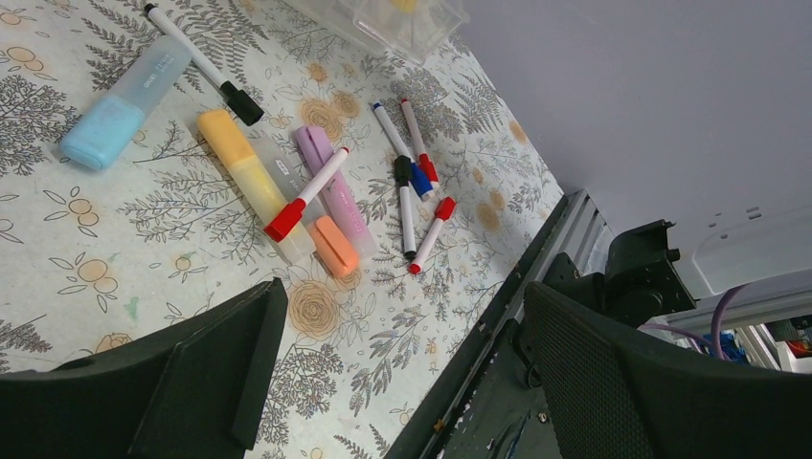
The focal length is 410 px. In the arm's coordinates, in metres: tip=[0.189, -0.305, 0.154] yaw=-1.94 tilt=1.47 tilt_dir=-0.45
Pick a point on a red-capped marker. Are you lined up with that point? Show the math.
Red-capped marker: at (446, 205)
Spot straight below the gripper: (247, 364)
Offset right in the image ≈ 0.161 m
Offset up in the image ≈ 0.185 m
Image right, in the arm's axes = (cos(yaw), sin(yaw)) = (cos(-1.94), sin(-1.94)) = (-0.361, -0.933)
Image up, in the arm's axes = (-sin(yaw), cos(yaw)) = (0.933, -0.361)
Move = offset right × image right + offset up × image up = 0.161 × (-0.361, -0.933) + 0.185 × (0.933, -0.361) = (0.114, -0.217) m
Goal = tip + move = (0.189, -0.305) + (0.114, -0.217) = (0.303, -0.522) m
Distance to move = √(0.114² + (-0.217)²) = 0.245 m
Lined up (within 0.02 m)? 0.245 ≥ 0.02, so no
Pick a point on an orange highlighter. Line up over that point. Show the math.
Orange highlighter: at (336, 252)
Spot straight below the gripper: (247, 364)
Offset right in the image ≈ 0.041 m
Offset up in the image ≈ 0.083 m
Image right, in the arm's axes = (cos(yaw), sin(yaw)) = (cos(-1.94), sin(-1.94)) = (-0.361, -0.933)
Image up, in the arm's axes = (-sin(yaw), cos(yaw)) = (0.933, -0.361)
Move = offset right × image right + offset up × image up = 0.041 × (-0.361, -0.933) + 0.083 × (0.933, -0.361) = (0.063, -0.068) m
Goal = tip + move = (0.189, -0.305) + (0.063, -0.068) = (0.252, -0.373) m
Distance to move = √(0.063² + (-0.068)²) = 0.093 m
Lined up to begin with (within 0.02 m)? 0.093 ≥ 0.02, so no
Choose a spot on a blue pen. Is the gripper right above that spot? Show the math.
Blue pen: at (421, 185)
Spot straight below the gripper: (247, 364)
Offset right in the image ≈ 0.130 m
Offset up in the image ≈ 0.194 m
Image right, in the arm's axes = (cos(yaw), sin(yaw)) = (cos(-1.94), sin(-1.94)) = (-0.361, -0.933)
Image up, in the arm's axes = (-sin(yaw), cos(yaw)) = (0.933, -0.361)
Move = offset right × image right + offset up × image up = 0.130 × (-0.361, -0.933) + 0.194 × (0.933, -0.361) = (0.134, -0.191) m
Goal = tip + move = (0.189, -0.305) + (0.134, -0.191) = (0.323, -0.496) m
Distance to move = √(0.134² + (-0.191)²) = 0.233 m
Lined up (within 0.02 m)? 0.233 ≥ 0.02, so no
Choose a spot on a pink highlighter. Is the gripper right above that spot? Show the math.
Pink highlighter: at (311, 136)
Spot straight below the gripper: (247, 364)
Offset right in the image ≈ 0.006 m
Offset up in the image ≈ 0.175 m
Image right, in the arm's axes = (cos(yaw), sin(yaw)) = (cos(-1.94), sin(-1.94)) = (-0.361, -0.933)
Image up, in the arm's axes = (-sin(yaw), cos(yaw)) = (0.933, -0.361)
Move = offset right × image right + offset up × image up = 0.006 × (-0.361, -0.933) + 0.175 × (0.933, -0.361) = (0.161, -0.069) m
Goal = tip + move = (0.189, -0.305) + (0.161, -0.069) = (0.350, -0.374) m
Distance to move = √(0.161² + (-0.069)²) = 0.175 m
Lined up (within 0.02 m)? 0.175 ≥ 0.02, so no
